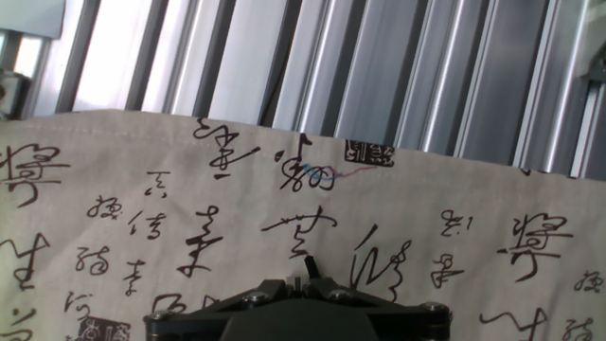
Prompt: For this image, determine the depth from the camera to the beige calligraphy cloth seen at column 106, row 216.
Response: 25.4 cm

